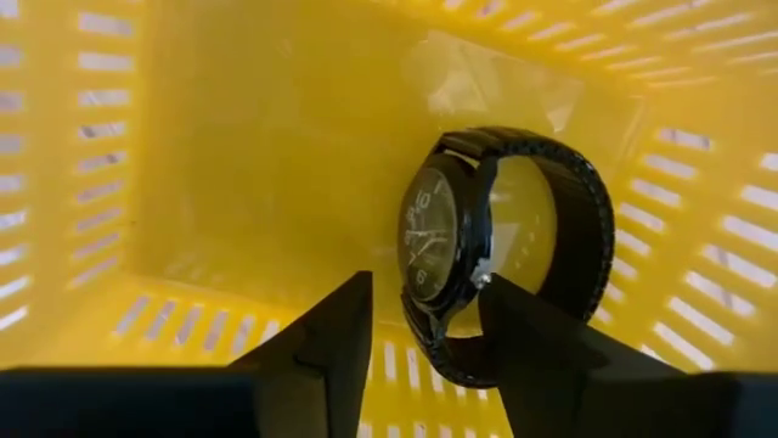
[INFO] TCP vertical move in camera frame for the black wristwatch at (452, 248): Up
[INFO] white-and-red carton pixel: Can't see any white-and-red carton
